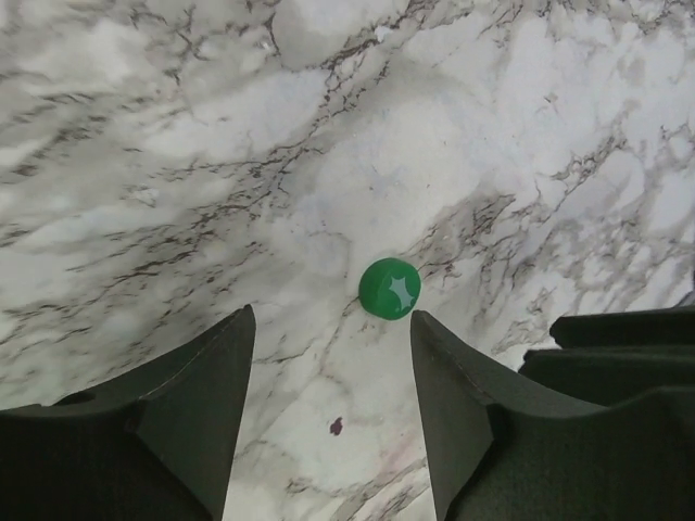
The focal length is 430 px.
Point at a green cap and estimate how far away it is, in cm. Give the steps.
Location: (389, 284)
Endpoints: (361, 277), (416, 299)
Size in pixels = √((416 − 361)² + (299 − 277)²) = 59 px
Physical size ≈ 3.0 cm
Depth = focal length × physical size / size in pixels = 430 × 3.0 / 59 = 21.9 cm
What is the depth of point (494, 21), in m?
0.226
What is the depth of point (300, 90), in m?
0.171
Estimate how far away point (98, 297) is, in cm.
14.4
